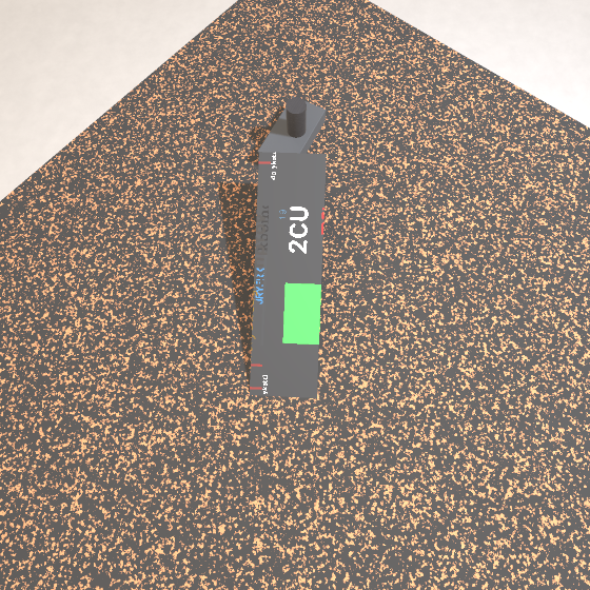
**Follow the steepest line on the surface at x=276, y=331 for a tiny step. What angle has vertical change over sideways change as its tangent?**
About 16°

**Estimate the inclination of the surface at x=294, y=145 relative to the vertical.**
About 90°

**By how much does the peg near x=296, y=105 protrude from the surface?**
About 2.8 centimetres

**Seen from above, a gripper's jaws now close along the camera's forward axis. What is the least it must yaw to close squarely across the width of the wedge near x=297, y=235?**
About 87°

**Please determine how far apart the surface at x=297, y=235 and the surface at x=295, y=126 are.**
About 10.4 centimetres

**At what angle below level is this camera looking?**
About 73°

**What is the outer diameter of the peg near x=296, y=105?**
About 1.7 centimetres

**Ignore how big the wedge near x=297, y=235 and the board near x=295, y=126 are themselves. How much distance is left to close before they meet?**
About 1.4 centimetres

